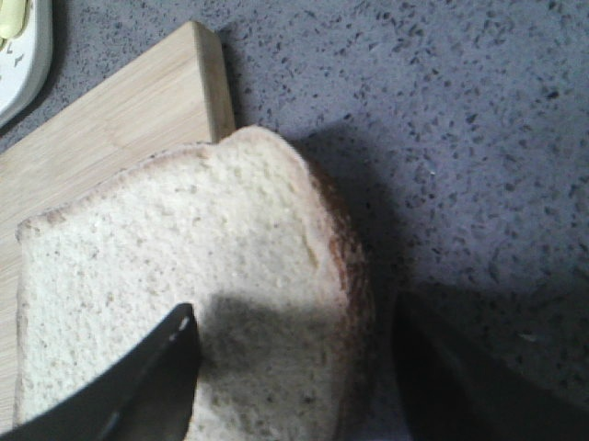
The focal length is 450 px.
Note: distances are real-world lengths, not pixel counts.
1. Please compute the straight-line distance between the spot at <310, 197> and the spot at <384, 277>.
Approx. 39 mm
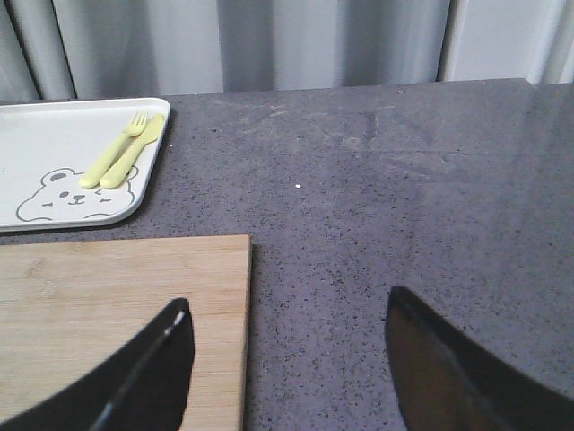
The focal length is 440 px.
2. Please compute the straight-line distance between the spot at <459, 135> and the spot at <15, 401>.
Approx. 510 mm
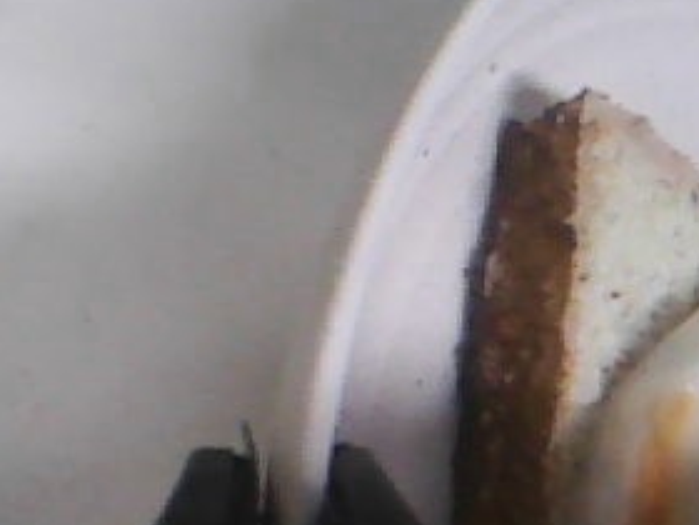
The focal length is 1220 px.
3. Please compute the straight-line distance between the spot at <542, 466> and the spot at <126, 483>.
Approx. 62 mm
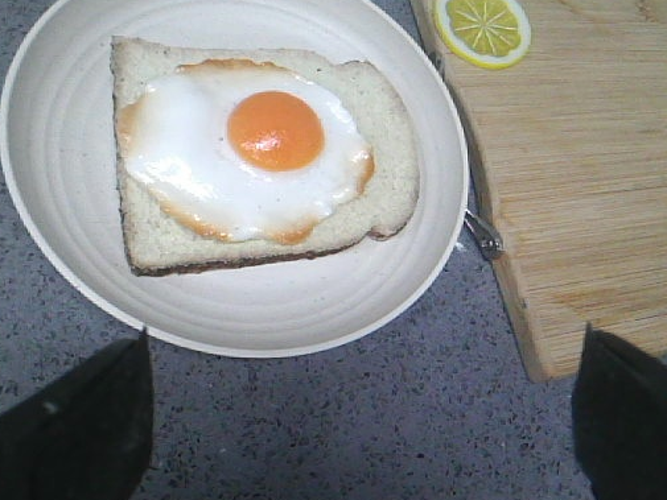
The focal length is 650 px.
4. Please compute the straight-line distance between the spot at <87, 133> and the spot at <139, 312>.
Approx. 87 mm
